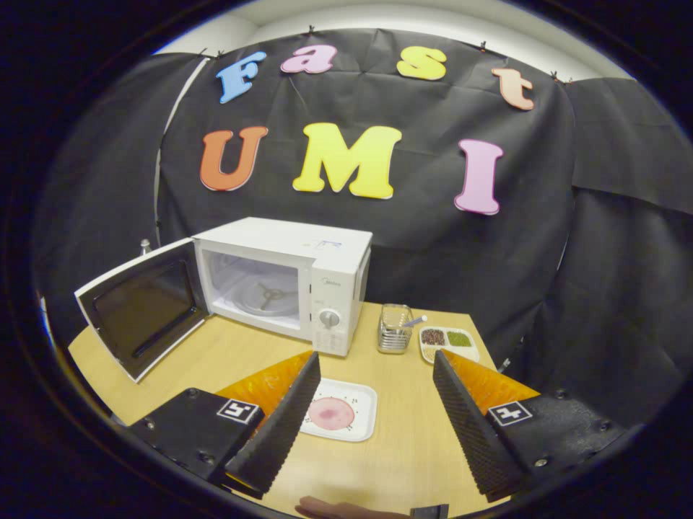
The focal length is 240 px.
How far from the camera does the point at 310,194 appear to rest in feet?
2.52

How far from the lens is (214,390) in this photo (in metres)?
0.34

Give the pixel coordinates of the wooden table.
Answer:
(406,447)

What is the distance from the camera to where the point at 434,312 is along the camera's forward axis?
74.2 cm

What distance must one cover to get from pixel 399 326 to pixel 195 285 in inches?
20.90

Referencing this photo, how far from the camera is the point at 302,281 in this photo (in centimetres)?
47.4

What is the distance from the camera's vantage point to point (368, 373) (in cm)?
45.4

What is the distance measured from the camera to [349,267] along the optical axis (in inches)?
17.17

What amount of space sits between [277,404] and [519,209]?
0.89 meters

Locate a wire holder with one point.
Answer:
[395,327]

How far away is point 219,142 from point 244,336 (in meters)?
0.80

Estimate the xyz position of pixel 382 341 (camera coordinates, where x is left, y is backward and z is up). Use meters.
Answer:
(-0.085, -0.531, -0.230)

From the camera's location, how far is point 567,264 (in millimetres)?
580

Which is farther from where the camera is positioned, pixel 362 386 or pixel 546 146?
pixel 546 146

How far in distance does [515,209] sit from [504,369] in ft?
2.87

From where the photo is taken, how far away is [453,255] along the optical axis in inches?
29.08

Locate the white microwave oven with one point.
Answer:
(284, 277)

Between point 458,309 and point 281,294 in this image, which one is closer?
point 281,294

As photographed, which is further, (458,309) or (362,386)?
(458,309)

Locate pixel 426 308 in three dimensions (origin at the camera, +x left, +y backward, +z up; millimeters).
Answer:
(-303, -818, -214)
